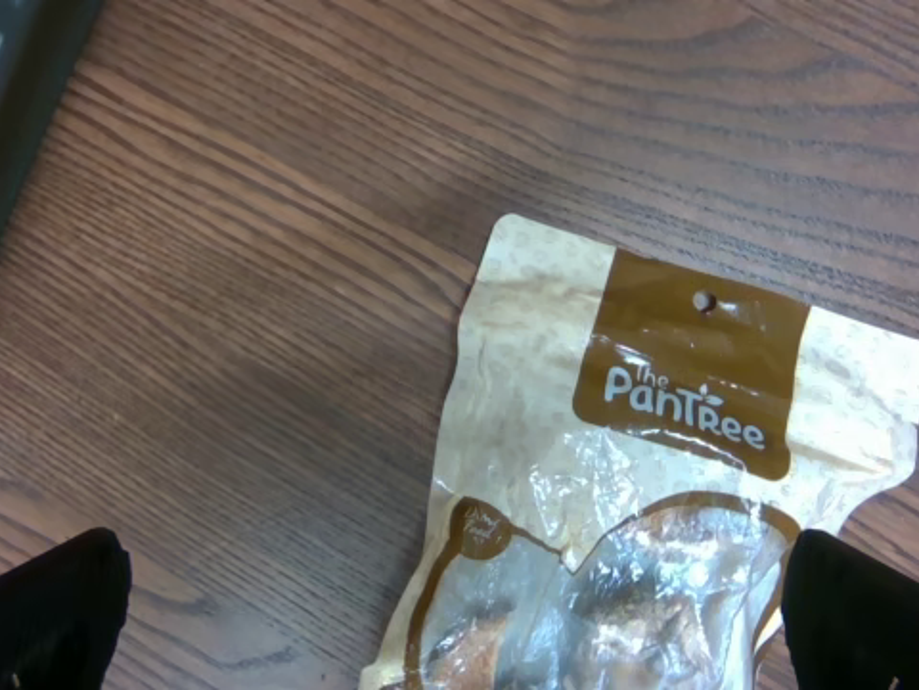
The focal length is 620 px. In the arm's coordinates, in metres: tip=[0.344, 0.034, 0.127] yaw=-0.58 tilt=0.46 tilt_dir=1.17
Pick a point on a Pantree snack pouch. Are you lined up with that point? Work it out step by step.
Pantree snack pouch: pixel (680, 420)
Going straight down, the gripper lands at: (473, 444)
Error right in the picture ≈ 0.067 m
Error up in the picture ≈ 0.011 m
Picture right, in the arm's axes = (cos(yaw), sin(yaw)) = (cos(-0.58), sin(-0.58)) = (0.836, -0.548)
Picture up, in the arm's axes = (-sin(yaw), cos(yaw)) = (0.548, 0.836)
Move = error right * picture right + error up * picture up = 0.067 * (0.836, -0.548) + 0.011 * (0.548, 0.836) = (0.062, -0.028) m
New position = tip + move = (0.344, 0.034) + (0.062, -0.028) = (0.406, 0.006) m
Length of the move = sqrt(0.062^2 + (-0.028)^2) = 0.068 m
Lined up (within 0.02 m)? 0.068 >= 0.02, so no
